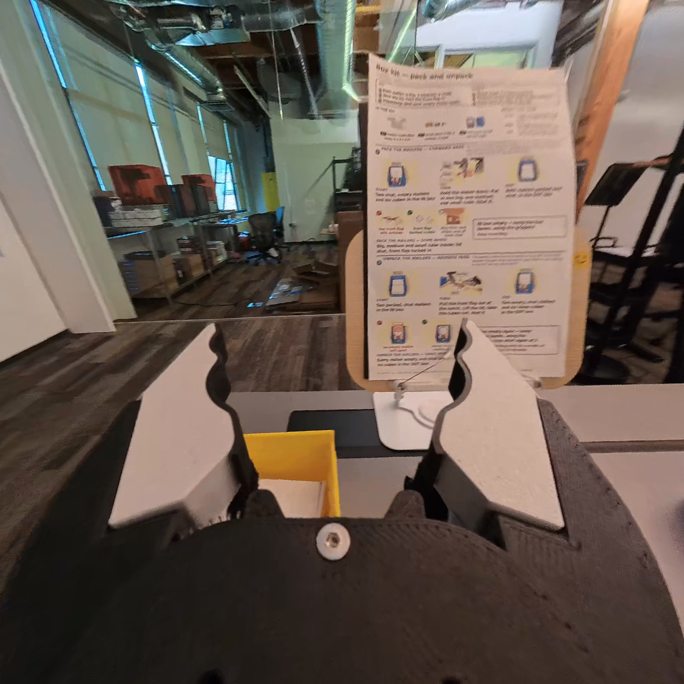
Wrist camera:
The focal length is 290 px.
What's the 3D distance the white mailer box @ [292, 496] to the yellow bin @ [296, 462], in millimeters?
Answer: 48mm
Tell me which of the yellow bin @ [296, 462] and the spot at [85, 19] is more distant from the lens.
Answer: The spot at [85, 19]
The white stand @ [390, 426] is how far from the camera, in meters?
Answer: 0.521m
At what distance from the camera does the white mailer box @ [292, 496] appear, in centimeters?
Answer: 34.7cm
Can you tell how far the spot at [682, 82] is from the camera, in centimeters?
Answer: 353.3cm
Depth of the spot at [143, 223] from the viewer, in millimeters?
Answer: 2884mm
